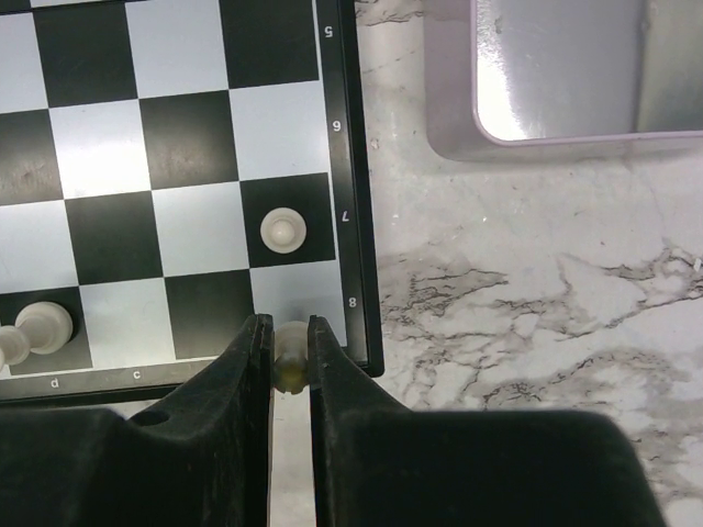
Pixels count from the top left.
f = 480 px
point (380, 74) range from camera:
0.183m
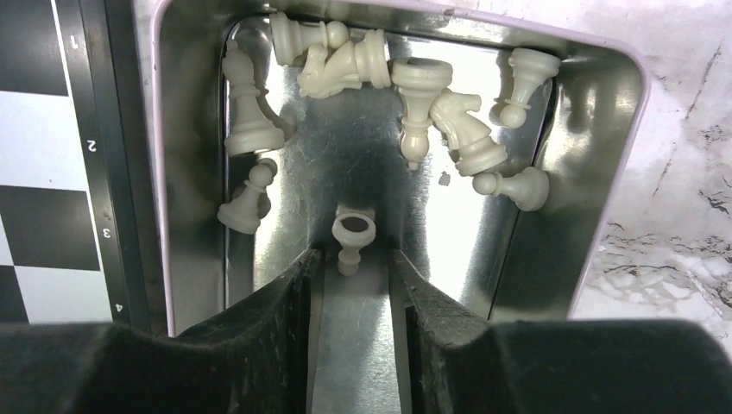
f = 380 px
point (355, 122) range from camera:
0.135m
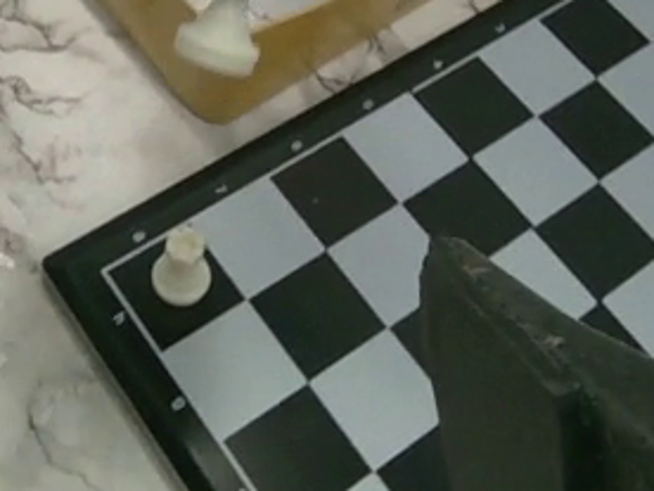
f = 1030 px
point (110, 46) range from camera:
0.373m
